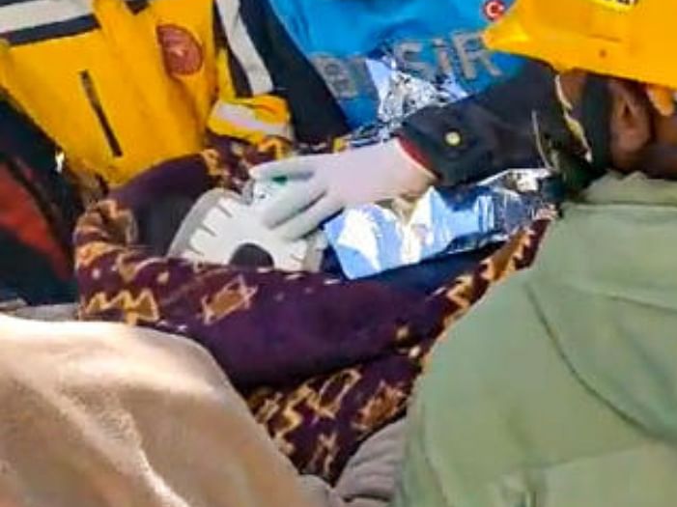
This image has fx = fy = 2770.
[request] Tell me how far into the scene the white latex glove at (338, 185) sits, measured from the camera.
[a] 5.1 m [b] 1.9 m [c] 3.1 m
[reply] c
